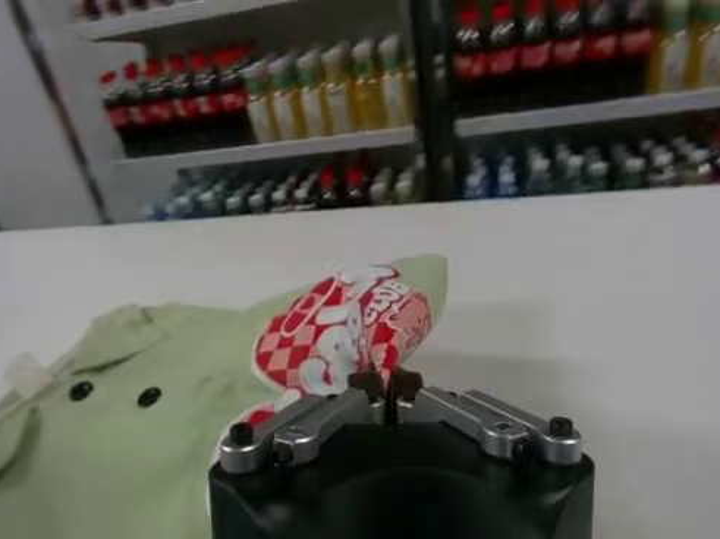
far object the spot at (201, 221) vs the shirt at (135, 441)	the spot at (201, 221)
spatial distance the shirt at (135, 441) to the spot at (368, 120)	109 centimeters
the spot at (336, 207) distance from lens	135 centimeters
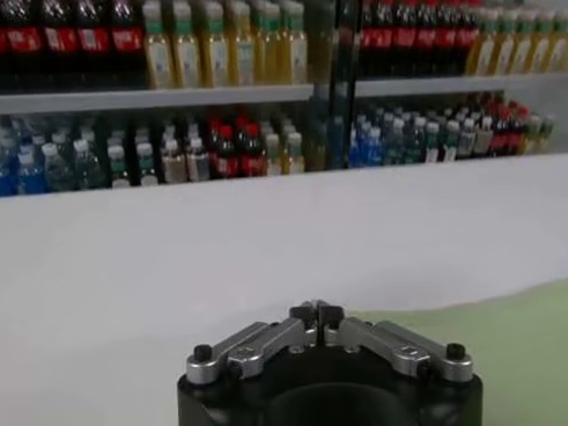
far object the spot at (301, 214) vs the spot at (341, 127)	the spot at (341, 127)
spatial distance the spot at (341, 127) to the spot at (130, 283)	90 centimeters
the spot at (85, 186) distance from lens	106 centimeters
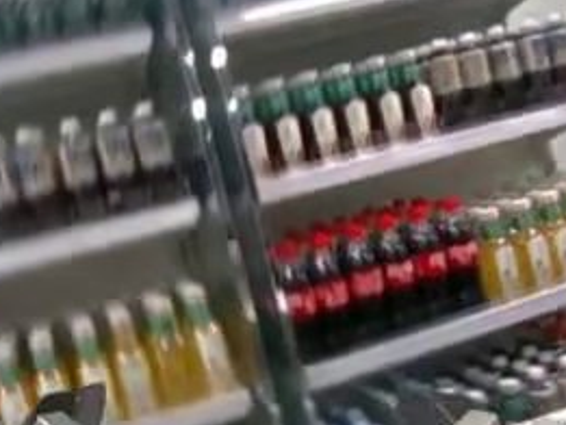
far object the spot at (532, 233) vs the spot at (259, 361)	the spot at (532, 233)
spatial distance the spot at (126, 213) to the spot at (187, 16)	38 centimeters
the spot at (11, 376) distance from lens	121 centimeters
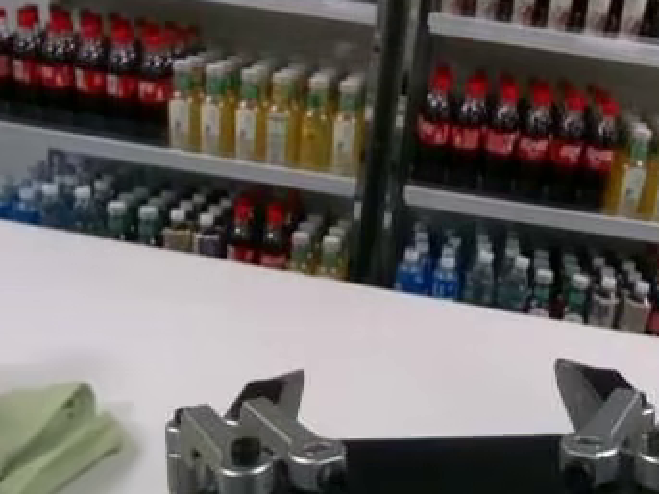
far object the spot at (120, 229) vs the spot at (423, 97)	the spot at (120, 229)
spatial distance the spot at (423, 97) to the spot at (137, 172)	81 centimeters
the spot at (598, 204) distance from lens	133 centimeters
